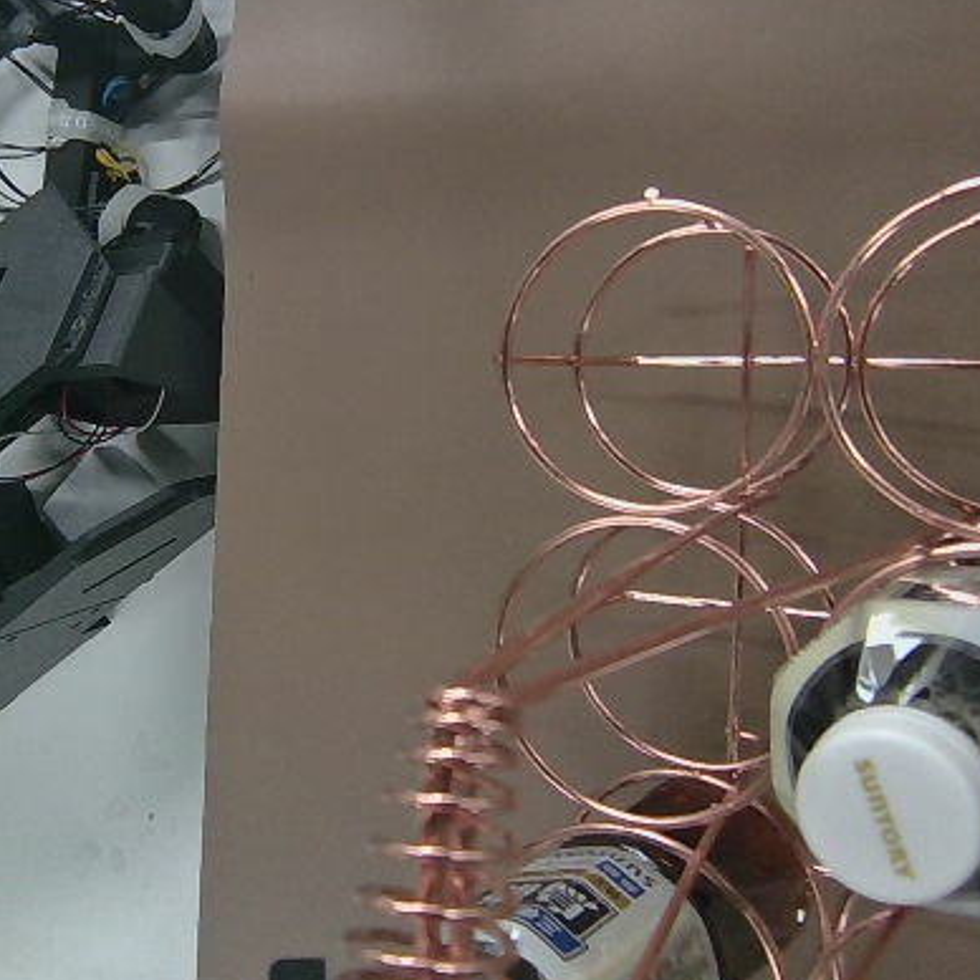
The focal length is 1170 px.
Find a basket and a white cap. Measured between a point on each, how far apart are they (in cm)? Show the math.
Basket: at (445, 832), depth ≈ 27.9 cm
White cap: at (908, 779), depth ≈ 22.7 cm
Offset in the image plane ≈ 8.9 cm
Depth offset = 27.9 − 22.7 = 5.2 cm
Distance = √(offset in the image plane² + depth offset²) = √(8.9² + 5.2²) = 10.3 cm
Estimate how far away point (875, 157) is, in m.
0.425
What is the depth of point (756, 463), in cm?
44.1
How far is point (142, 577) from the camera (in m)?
0.615
